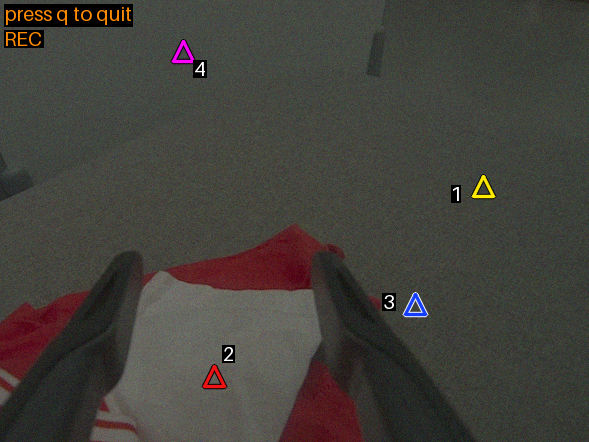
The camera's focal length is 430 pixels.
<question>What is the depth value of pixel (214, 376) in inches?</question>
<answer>7.2</answer>
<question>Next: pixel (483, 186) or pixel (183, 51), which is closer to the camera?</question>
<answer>pixel (483, 186)</answer>
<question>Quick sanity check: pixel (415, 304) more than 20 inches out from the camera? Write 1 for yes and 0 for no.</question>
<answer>0</answer>
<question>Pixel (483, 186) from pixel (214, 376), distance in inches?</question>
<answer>12.2</answer>
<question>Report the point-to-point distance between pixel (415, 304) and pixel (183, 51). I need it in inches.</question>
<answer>25.7</answer>
